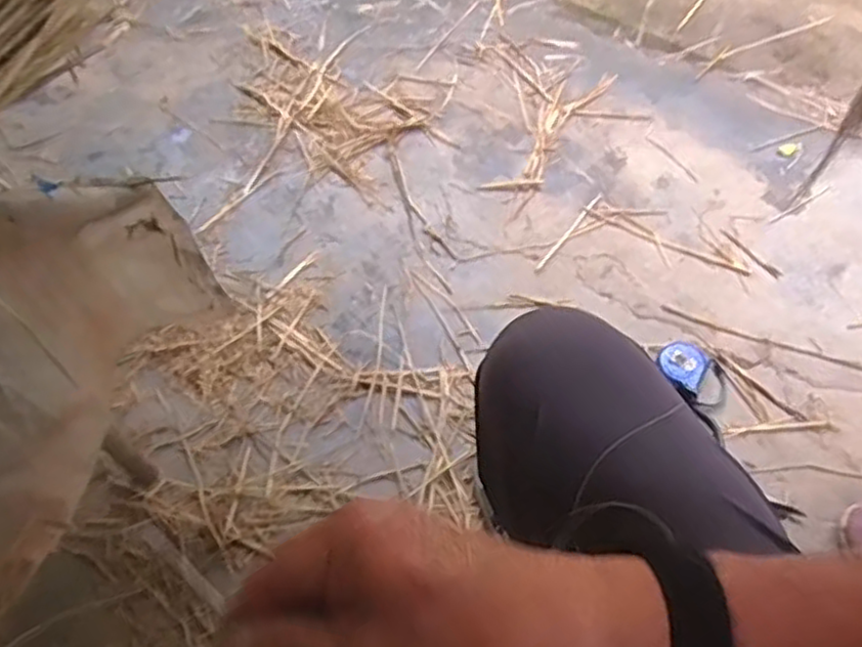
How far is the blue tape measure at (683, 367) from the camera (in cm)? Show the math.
Edges: (658, 352), (706, 374)
True size ~ 7.4 cm
Size in pixels = sqrt((706 - 658)**2 + (374 - 352)**2) = 53 px
Focal length ~ 720 px
Depth = focal length * true size / size in pixels = 720 * 7.4 / 53 = 100.5 cm
